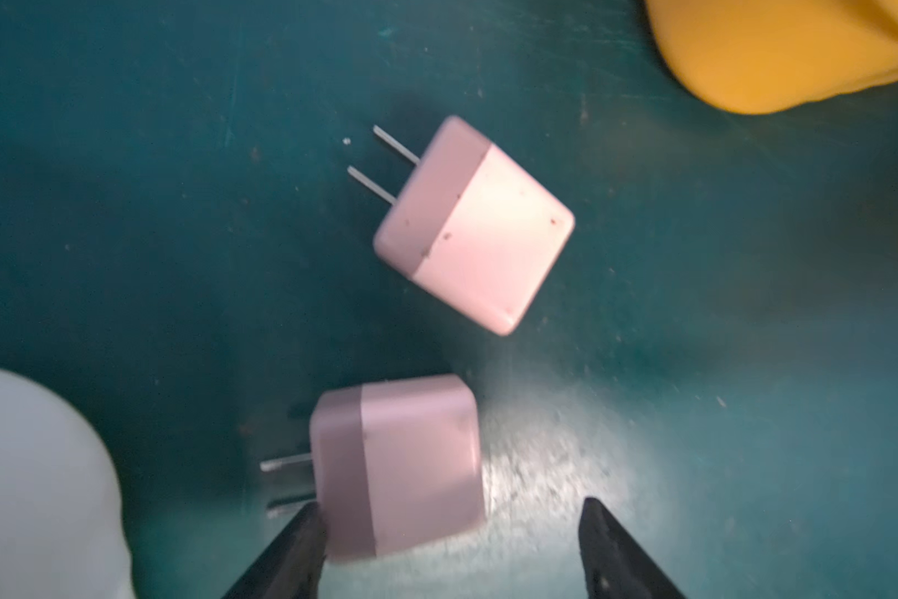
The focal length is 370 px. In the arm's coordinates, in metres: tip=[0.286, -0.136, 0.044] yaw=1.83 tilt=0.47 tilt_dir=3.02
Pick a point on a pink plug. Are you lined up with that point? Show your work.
Pink plug: at (393, 466)
Going straight down, the gripper lands at: (449, 484)
Gap right in the picture ≈ -0.015 m
Gap up in the picture ≈ 0.006 m
Picture right, in the arm's axes = (cos(yaw), sin(yaw)) = (cos(1.83), sin(1.83)) = (-0.256, 0.967)
Picture up, in the arm's axes = (-sin(yaw), cos(yaw)) = (-0.967, -0.256)
Move = gap right · picture right + gap up · picture up = -0.015 · (-0.256, 0.967) + 0.006 · (-0.967, -0.256) = (-0.002, -0.016) m
Target = tip + move = (0.286, -0.136) + (-0.002, -0.016) = (0.284, -0.152) m
Distance to move = √((-0.002)² + (-0.016)²) = 0.016 m
Lined up (within 0.02 m)? 0.016 < 0.02, so yes
